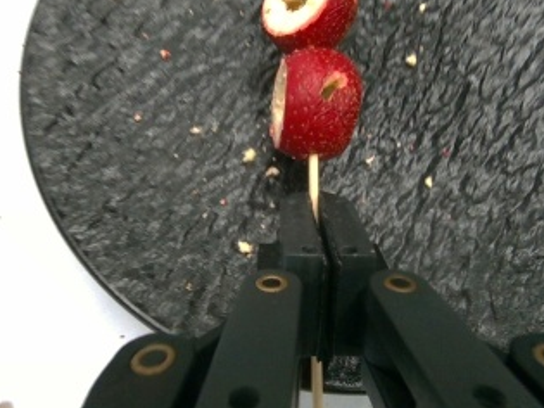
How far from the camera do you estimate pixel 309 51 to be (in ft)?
0.289

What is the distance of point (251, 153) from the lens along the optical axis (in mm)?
127

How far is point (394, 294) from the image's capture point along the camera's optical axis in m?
0.068

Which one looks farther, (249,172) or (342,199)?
(249,172)

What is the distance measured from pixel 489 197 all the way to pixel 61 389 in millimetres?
150

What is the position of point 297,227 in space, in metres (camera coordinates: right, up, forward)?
(0.006, -0.005, 0.088)

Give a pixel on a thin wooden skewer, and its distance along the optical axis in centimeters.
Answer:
(315, 180), 9.8 centimeters

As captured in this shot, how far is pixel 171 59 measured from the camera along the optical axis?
133 mm

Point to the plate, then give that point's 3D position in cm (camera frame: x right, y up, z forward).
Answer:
(123,168), at (-4.6, 1.1, 11.6)

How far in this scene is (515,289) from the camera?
0.362 ft

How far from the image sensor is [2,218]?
0.416 ft

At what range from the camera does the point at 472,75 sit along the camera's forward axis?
0.459ft

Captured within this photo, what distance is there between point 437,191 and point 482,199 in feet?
0.049

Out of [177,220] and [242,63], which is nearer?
[177,220]

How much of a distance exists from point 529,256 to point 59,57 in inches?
6.36

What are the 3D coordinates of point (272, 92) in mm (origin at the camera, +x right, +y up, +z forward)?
(0, 40, 135)

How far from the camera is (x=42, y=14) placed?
123mm
